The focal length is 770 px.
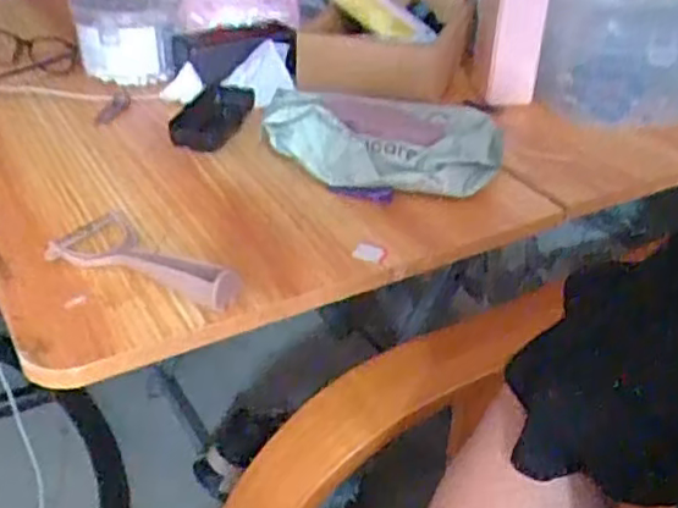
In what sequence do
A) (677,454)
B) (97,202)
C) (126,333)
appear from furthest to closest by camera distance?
(97,202) > (126,333) > (677,454)

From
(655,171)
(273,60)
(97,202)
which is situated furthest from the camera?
(273,60)

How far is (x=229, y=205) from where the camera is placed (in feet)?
2.037

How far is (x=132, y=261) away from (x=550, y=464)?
312 mm

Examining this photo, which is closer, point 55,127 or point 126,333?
point 126,333

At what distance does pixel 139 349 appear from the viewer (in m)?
0.481

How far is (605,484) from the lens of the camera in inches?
15.19

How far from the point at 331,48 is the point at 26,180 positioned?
1.018 ft

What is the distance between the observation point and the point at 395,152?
0.647m

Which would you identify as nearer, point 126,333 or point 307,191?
point 126,333

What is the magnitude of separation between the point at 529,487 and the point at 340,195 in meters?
0.328

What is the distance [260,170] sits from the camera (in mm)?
659

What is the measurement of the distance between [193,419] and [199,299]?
72.7 cm

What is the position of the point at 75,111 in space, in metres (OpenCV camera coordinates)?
(-0.264, -0.142, 0.777)

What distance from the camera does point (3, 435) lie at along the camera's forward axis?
51.25 inches

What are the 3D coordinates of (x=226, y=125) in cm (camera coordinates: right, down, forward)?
(-10.6, -12.2, 73.2)

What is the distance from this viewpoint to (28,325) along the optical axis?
19.45 inches

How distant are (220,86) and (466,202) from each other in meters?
0.292

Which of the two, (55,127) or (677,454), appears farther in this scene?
(55,127)

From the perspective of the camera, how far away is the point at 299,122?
650 millimetres

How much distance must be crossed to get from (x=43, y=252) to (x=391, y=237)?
0.824 feet

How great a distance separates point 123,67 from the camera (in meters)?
0.811

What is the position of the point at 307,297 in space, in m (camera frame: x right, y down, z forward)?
(-0.022, 0.030, 0.534)
